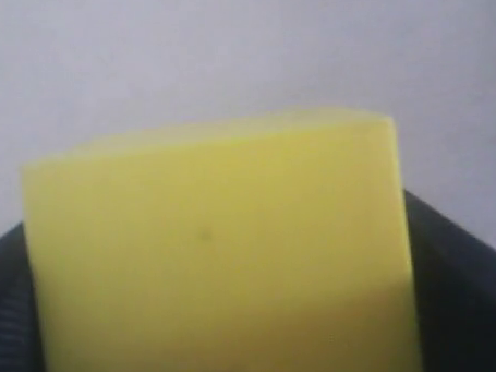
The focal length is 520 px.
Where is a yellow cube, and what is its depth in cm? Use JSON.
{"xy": [222, 264], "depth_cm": 8.7}
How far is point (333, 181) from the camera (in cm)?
9.1
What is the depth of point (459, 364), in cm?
8.4
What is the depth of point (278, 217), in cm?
8.9
